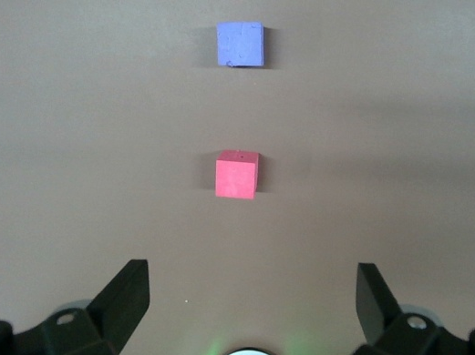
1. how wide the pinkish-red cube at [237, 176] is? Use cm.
6.4cm.
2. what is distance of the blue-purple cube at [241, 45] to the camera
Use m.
0.493m.
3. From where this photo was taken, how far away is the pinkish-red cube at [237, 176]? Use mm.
542mm.
